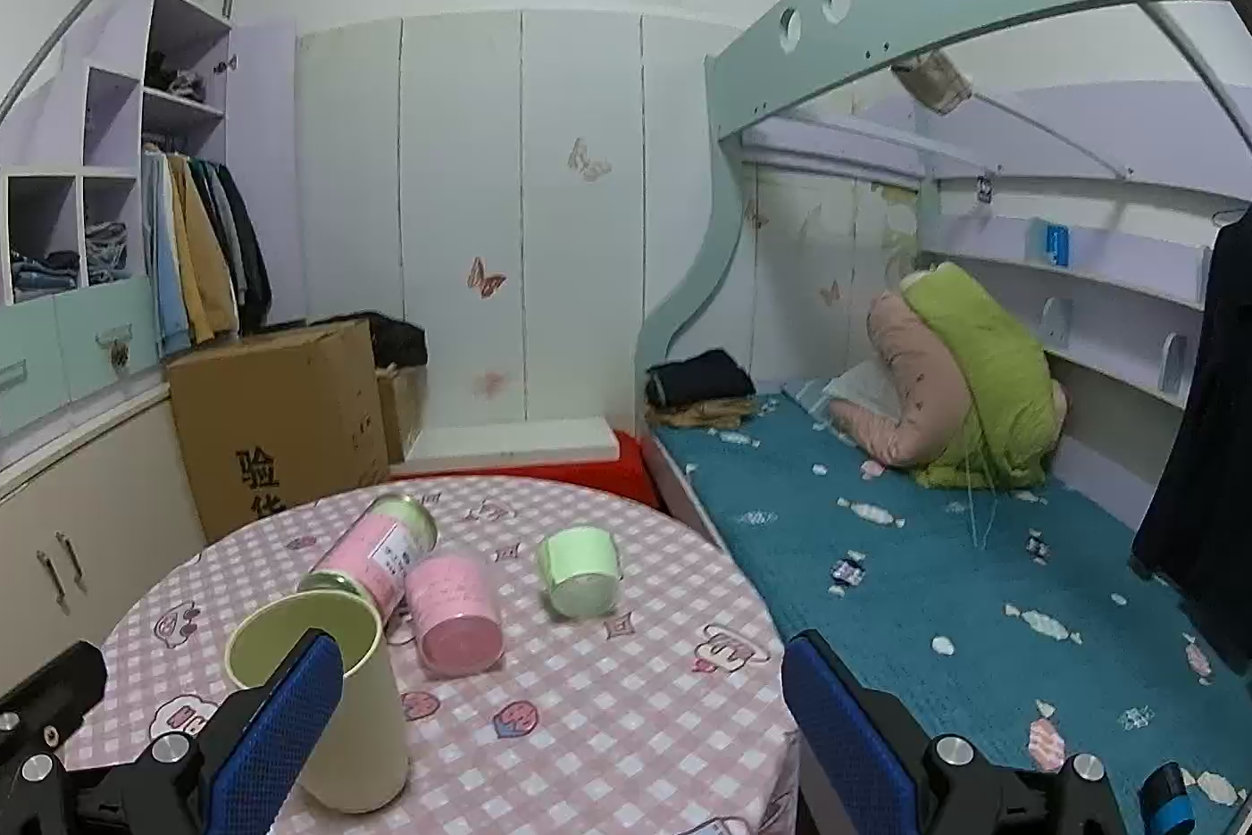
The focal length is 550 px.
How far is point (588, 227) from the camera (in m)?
1.641
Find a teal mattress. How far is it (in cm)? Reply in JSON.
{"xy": [967, 631], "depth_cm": 69.5}
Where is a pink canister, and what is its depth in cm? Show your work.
Location: (451, 599)
Opposite edges: (412, 620), (496, 601)
Size in pixels = sqrt((496 - 412)**2 + (620 - 601)**2) = 86 px
True size ~ 5.6 cm
Distance = focal length * true size / size in pixels = 550 * 5.6 / 86 = 35.8 cm
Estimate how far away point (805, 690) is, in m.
0.098
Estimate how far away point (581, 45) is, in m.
1.382
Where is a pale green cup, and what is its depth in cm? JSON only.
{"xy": [357, 768], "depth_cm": 22.4}
